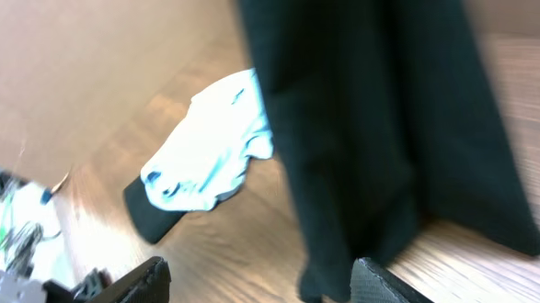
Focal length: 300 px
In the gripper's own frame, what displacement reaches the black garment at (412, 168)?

0.165 m to the right, 0.068 m down and 0.222 m forward

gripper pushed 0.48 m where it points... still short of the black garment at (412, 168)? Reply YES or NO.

NO

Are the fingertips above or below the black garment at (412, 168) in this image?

below

